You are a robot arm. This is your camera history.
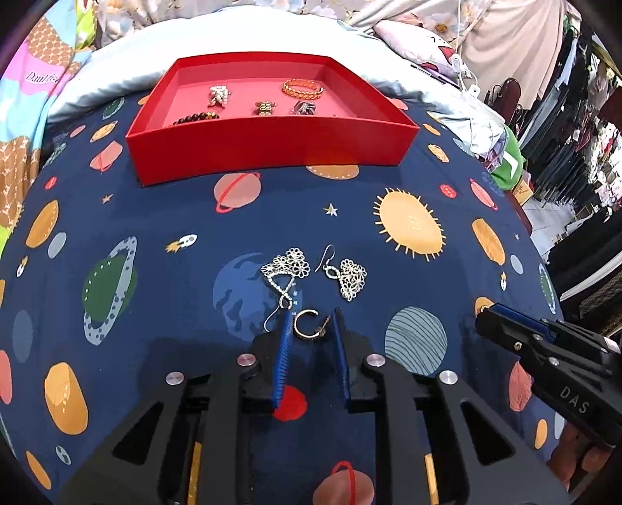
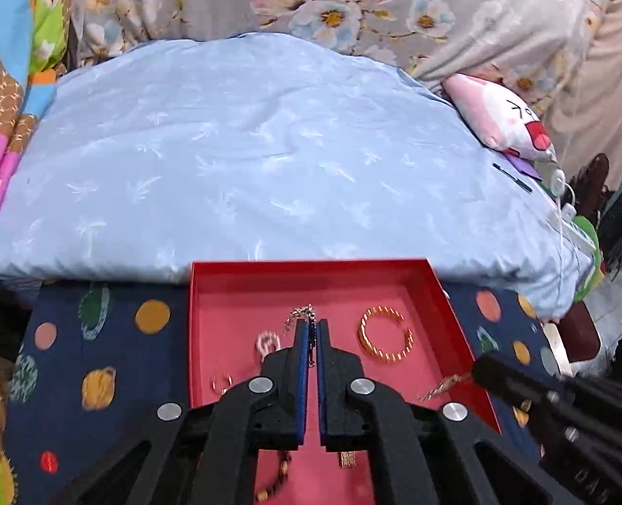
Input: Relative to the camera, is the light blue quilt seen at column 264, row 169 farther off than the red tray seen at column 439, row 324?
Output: yes
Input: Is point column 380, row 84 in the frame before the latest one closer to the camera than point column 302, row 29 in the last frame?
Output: yes
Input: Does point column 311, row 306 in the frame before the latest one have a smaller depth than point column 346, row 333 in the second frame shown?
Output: yes
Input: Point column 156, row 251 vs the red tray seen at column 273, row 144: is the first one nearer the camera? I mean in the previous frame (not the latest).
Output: yes
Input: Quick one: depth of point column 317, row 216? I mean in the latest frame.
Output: 13.1 inches
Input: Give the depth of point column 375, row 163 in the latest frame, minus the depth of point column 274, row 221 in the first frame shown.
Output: 11.6 inches
